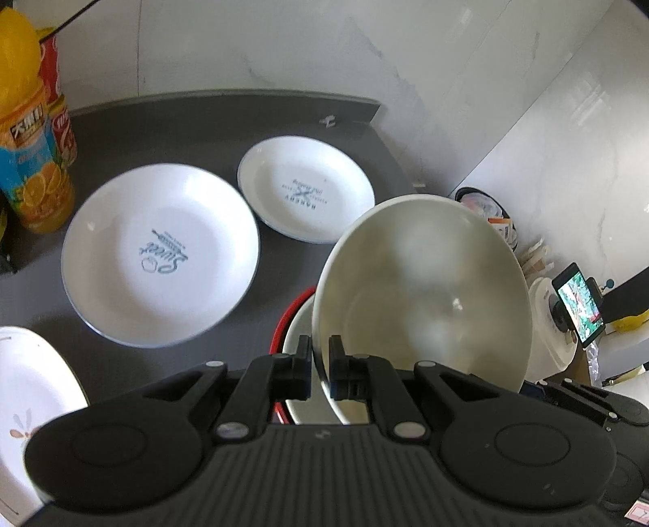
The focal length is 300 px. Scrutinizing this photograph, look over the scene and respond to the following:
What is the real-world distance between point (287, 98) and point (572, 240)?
86.5 centimetres

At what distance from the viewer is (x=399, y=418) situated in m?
0.06

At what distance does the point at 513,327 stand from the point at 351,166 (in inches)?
12.42

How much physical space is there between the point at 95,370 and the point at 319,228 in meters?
0.30

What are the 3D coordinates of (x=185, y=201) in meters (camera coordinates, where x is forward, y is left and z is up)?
(0.316, 0.159, 0.079)

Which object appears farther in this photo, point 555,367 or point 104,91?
point 555,367

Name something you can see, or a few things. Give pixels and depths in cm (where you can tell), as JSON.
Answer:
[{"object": "red-rimmed white bowl", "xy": [297, 332]}, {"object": "phone", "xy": [580, 308], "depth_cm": 43.4}, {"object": "large cream bowl", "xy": [422, 292], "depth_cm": 20.9}]

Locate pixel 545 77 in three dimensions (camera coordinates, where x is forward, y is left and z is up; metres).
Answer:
(0.551, -0.645, 0.557)

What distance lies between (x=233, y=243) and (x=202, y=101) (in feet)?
0.81

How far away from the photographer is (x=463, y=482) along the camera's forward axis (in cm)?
4.2

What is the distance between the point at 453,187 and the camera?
1.03 meters

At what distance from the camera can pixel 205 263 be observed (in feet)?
0.99

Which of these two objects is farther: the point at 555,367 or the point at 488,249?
the point at 555,367

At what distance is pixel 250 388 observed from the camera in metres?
0.08

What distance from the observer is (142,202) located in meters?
0.29

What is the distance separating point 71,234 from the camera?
0.23 metres

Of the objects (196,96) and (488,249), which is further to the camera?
(196,96)

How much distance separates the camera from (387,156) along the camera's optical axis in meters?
0.52
